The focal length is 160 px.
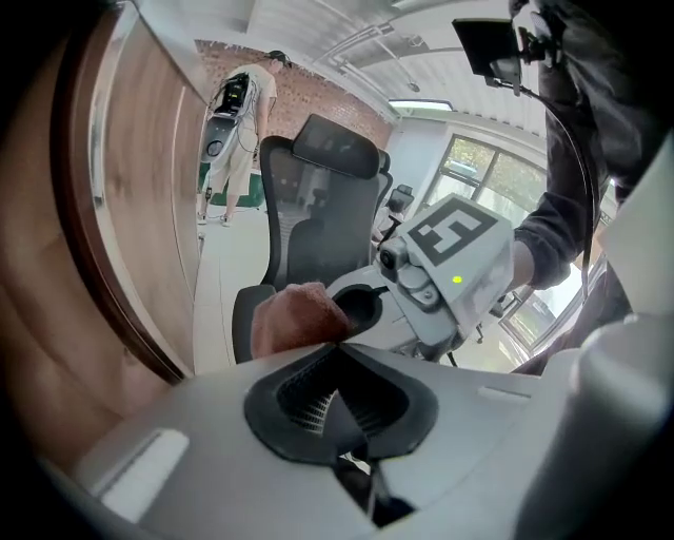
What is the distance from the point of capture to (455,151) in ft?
7.75

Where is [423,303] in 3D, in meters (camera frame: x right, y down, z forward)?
(0.062, 0.026, 0.104)

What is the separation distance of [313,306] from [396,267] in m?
0.07

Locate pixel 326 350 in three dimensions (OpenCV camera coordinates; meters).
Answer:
(-0.007, 0.053, 0.094)

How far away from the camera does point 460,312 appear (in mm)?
79

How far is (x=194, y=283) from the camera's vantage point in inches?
25.10

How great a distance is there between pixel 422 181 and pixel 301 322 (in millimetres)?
3687

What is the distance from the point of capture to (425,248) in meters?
0.11

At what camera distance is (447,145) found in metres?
2.31

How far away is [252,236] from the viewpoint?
1589 millimetres

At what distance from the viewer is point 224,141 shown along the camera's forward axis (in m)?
0.99

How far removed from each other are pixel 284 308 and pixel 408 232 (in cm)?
11.7

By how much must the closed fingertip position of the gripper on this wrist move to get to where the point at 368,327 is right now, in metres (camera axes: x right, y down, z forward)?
(0.016, -0.005, 0.011)

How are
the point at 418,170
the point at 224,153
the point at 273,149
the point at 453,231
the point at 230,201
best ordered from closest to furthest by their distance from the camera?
the point at 453,231 < the point at 273,149 < the point at 224,153 < the point at 230,201 < the point at 418,170

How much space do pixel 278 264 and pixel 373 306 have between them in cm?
40.5

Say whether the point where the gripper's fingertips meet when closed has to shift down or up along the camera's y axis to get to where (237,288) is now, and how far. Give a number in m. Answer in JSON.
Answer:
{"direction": "down", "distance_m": 0.096}

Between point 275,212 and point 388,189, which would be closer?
point 275,212

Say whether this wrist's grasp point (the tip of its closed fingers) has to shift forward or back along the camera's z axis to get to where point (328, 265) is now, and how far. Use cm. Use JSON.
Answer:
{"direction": "forward", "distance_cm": 50.1}

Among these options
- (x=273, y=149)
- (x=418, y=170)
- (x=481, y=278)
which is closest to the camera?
(x=481, y=278)

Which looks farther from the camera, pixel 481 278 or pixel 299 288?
pixel 299 288

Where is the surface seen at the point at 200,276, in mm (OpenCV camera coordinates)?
(-967, 68, 921)

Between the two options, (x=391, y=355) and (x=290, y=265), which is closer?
(x=391, y=355)

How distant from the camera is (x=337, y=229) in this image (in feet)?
1.99

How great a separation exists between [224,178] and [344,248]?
154.1 centimetres

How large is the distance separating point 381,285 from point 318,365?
0.296ft

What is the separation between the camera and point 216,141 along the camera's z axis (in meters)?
0.96

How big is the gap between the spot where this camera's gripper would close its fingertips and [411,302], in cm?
5.6
